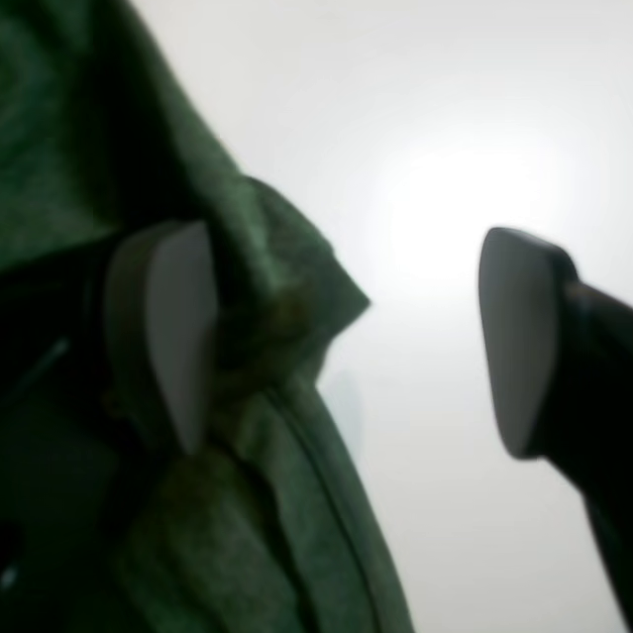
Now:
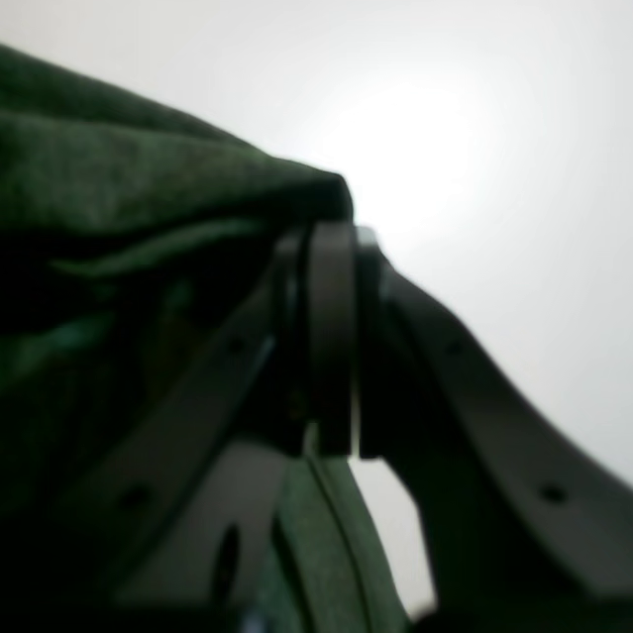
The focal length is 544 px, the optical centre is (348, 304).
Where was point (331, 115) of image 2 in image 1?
[490, 176]
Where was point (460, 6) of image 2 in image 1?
[616, 95]
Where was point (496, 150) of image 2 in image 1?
[626, 234]
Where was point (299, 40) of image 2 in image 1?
[476, 105]
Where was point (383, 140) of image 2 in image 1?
[530, 207]
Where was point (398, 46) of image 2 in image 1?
[557, 123]
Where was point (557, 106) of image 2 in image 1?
out of view
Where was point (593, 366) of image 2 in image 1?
out of view
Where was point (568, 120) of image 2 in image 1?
out of view
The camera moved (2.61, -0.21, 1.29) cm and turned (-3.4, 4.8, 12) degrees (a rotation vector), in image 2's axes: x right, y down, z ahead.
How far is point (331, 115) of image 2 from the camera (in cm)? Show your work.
In image 1: (490, 176)
Lens distortion: small
Corrected for the turn = (490, 176) rotated by (3.4, -4.8, -12) degrees = (412, 122)
Shift in x = 412 - 331 = 81 px
Pixels from centre = 412 - 348 = 64 px
Depth = (focal length · move right - pixels from centre · move ahead) / shift = (544 · 2.61 - 64 · 1.29) / 81 = (1419.84 - 82.56) / 81 = 1337.28 / 81 = 16.5 cm
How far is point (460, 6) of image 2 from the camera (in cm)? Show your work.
In image 1: (616, 95)
Lens distortion: small
Corrected for the turn = (616, 95) rotated by (3.4, -4.8, -12) degrees = (517, 18)
Shift in x = 517 - 460 = 57 px
Pixels from centre = 517 - 348 = 169 px
Depth = (focal length · move right - pixels from centre · move ahead) / shift = (544 · 2.61 - 169 · 1.29) / 57 = (1419.84 - 218.01) / 57 = 1201.83 / 57 = 21.1 cm
